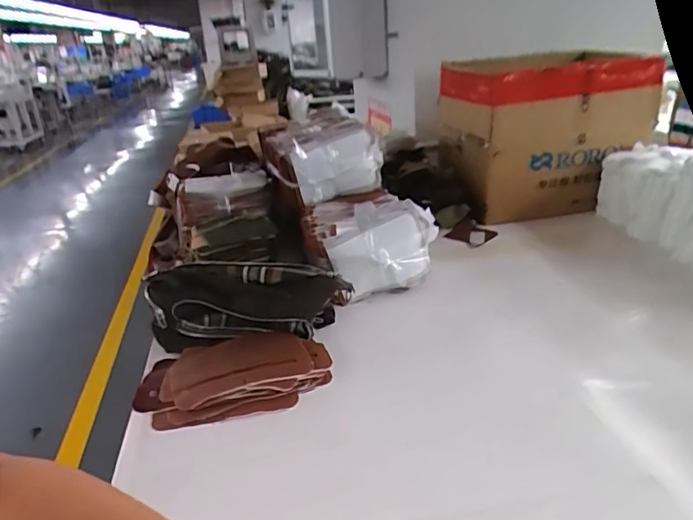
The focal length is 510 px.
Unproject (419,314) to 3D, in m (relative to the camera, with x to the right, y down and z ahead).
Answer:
(0.118, 0.088, 0.827)

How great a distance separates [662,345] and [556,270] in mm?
234

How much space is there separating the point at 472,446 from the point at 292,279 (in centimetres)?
33.5

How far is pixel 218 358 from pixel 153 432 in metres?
0.14

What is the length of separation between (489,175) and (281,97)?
191.4cm

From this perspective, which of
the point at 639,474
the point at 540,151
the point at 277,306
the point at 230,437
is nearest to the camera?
the point at 639,474

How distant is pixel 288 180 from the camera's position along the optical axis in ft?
3.38

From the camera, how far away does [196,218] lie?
3.406ft

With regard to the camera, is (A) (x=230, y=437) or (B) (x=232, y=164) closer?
(A) (x=230, y=437)

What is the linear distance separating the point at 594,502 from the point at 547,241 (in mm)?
689

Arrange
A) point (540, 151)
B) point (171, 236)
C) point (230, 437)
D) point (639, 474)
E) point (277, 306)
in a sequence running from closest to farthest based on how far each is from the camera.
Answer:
point (639, 474) < point (230, 437) < point (277, 306) < point (540, 151) < point (171, 236)

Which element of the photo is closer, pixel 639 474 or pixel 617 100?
pixel 639 474

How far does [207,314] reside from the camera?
0.76m

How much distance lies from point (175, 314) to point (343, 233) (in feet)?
1.00

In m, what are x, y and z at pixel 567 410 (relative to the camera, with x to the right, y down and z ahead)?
(0.271, 0.184, 0.628)

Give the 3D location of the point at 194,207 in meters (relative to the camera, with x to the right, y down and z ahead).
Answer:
(-0.305, -0.106, 1.028)

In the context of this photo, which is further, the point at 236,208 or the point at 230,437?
the point at 236,208

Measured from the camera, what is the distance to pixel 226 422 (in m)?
0.66

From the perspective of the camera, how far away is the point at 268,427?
0.67 metres

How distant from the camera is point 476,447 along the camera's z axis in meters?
0.60

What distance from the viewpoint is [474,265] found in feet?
3.38

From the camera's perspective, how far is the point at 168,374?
74.4 centimetres

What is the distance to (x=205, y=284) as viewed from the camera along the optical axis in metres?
0.76
